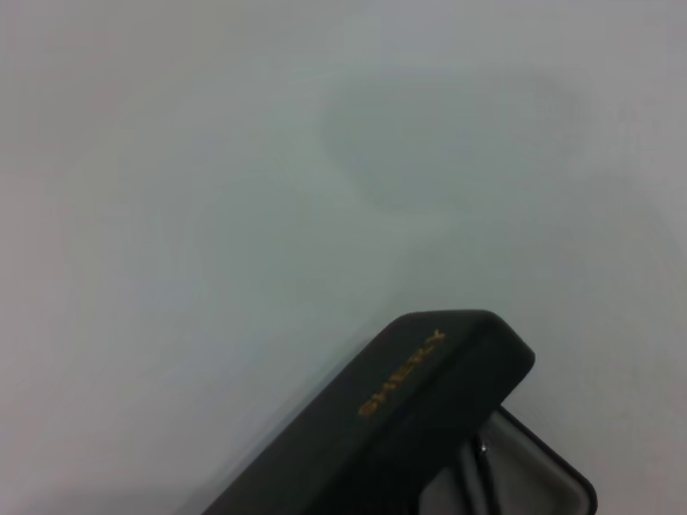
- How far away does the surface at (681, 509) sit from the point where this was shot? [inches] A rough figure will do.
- approx. 9 inches
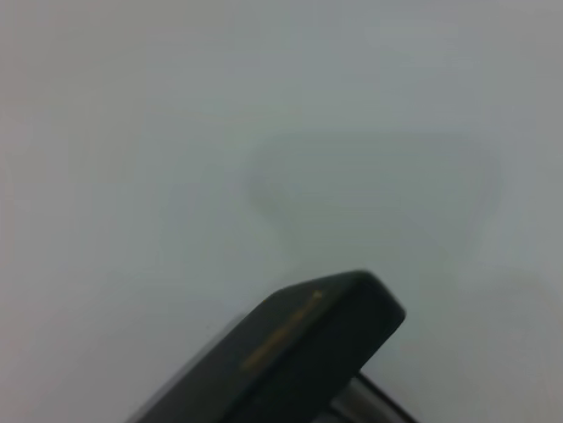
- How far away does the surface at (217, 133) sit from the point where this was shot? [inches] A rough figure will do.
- approx. 12 inches
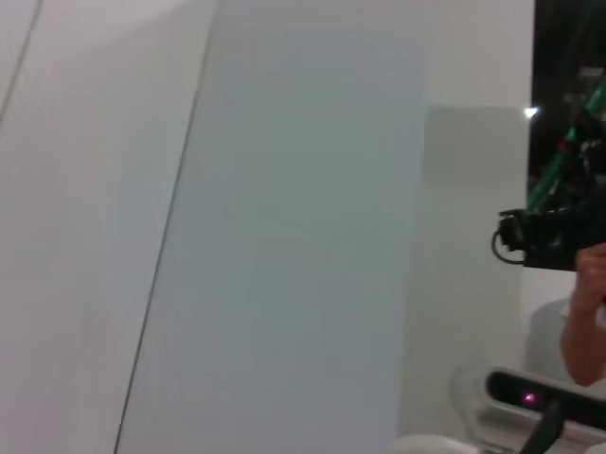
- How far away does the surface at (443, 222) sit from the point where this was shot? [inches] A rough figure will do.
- approx. 69 inches
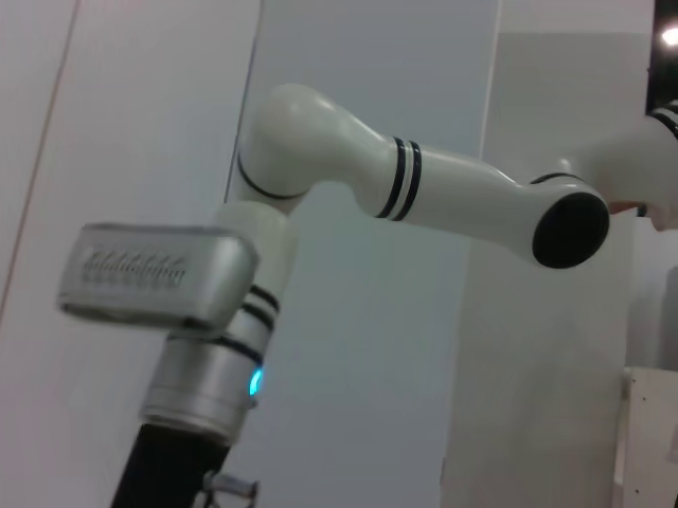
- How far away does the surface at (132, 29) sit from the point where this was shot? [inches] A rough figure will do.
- approx. 30 inches
